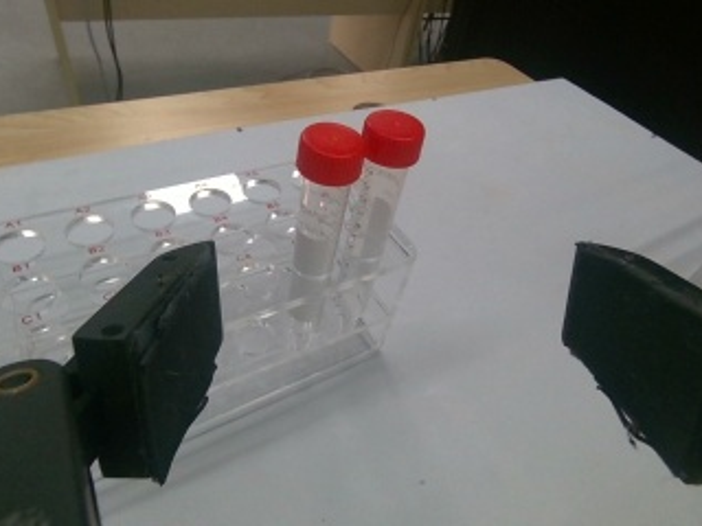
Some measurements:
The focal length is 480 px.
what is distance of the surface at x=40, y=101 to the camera Looks like 1560 millimetres.
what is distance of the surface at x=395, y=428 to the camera Looks like 221 millimetres.
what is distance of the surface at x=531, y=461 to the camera Looks like 221 millimetres.
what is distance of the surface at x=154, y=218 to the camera Looks like 192 millimetres.
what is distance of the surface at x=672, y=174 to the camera Looks like 436 millimetres.
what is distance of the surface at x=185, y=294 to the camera Looks like 77 millimetres.
